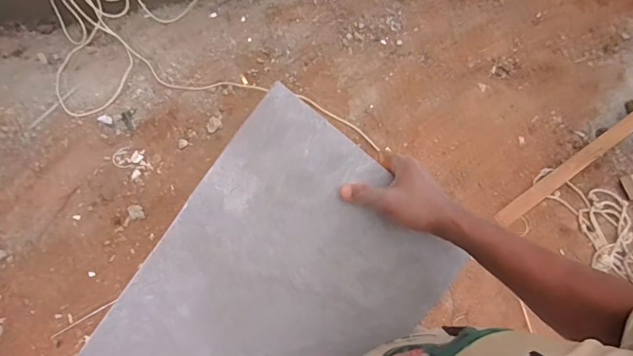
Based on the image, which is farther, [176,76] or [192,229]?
[176,76]

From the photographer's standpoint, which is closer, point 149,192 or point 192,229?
point 192,229

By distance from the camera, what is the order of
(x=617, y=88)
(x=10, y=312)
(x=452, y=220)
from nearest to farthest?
(x=452, y=220)
(x=10, y=312)
(x=617, y=88)

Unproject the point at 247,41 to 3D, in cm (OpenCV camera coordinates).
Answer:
(-29.1, -58.2, 191.2)

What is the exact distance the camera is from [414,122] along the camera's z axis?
1640 millimetres

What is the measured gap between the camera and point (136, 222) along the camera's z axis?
1574mm

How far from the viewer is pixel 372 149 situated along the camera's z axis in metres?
1.60

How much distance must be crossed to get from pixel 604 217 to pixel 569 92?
0.56 meters

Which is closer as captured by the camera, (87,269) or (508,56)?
(87,269)

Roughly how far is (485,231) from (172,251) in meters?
0.34

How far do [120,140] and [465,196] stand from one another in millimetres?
1357

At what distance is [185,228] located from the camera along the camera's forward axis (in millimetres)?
458

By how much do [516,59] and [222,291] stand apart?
1836 mm

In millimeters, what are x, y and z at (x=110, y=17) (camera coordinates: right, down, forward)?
(-890, -688, 1987)

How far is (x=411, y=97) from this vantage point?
1.67 m

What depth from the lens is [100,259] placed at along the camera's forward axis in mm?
1548

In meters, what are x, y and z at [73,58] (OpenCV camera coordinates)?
(-1.028, -0.498, 1.938)

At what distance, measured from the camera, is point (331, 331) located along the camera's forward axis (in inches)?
20.77

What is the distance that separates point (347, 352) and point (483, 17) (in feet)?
6.08

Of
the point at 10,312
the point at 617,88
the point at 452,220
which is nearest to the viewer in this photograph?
the point at 452,220

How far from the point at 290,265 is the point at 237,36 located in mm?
1631

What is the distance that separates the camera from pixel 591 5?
1.98 meters

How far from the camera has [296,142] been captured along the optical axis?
0.47 m
